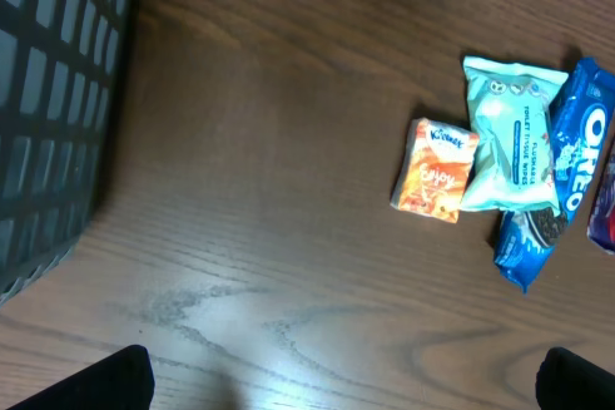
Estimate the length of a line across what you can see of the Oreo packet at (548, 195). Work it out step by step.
True size ≈ 18.7 cm
Edge pixels: (511, 280), (604, 70)
Size in the image = √((604 - 511)² + (280 - 70)²) = 230 px
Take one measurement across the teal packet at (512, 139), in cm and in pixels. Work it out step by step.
True size ≈ 11.6 cm
Edge pixels: (510, 209), (516, 64)
Size in the image = √((516 - 510)² + (209 - 64)²) = 145 px
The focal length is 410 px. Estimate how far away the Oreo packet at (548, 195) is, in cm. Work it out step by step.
Distance from the camera = focal length · true size / size in the image = 410 · 18.7 / 230 = 33.3 cm
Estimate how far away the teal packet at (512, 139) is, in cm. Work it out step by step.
Distance from the camera = focal length · true size / size in the image = 410 · 11.6 / 145 = 32.8 cm
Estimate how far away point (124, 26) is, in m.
0.27
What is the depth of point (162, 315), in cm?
32.4
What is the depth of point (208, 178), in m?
0.32
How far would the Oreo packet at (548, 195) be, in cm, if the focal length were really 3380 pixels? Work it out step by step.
Distance from the camera = focal length · true size / size in the image = 3380 · 18.7 / 230 = 274.8 cm
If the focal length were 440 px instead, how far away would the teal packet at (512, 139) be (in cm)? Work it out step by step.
Distance from the camera = focal length · true size / size in the image = 440 · 11.6 / 145 = 35.2 cm
